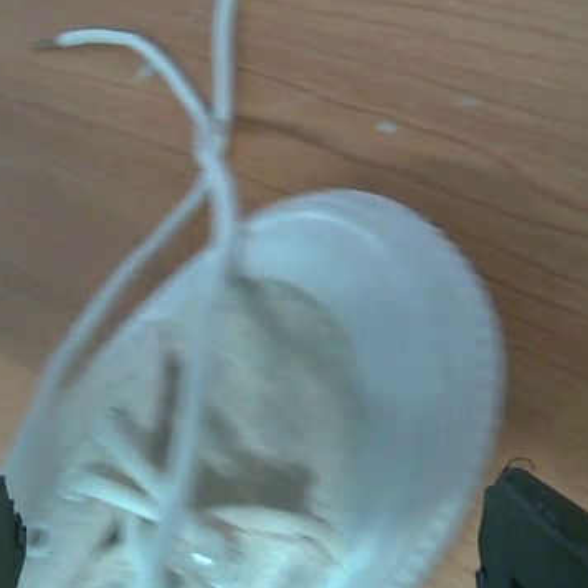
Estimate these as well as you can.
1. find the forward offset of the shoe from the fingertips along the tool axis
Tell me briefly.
Roughly 4.1cm ahead of the tips.
